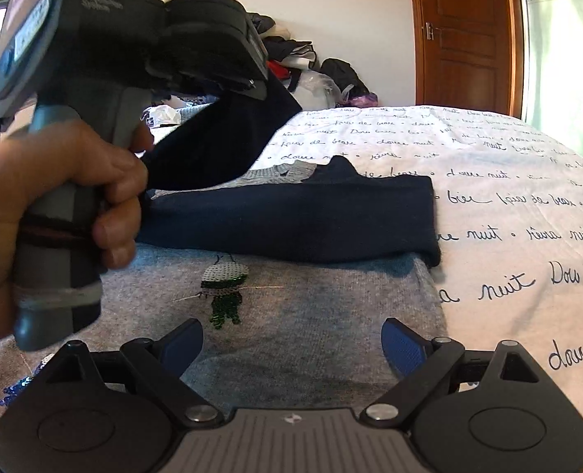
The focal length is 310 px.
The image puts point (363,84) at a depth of 205.1 cm.
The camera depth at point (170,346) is 9.4 cm.
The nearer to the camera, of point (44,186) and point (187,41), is point (44,186).
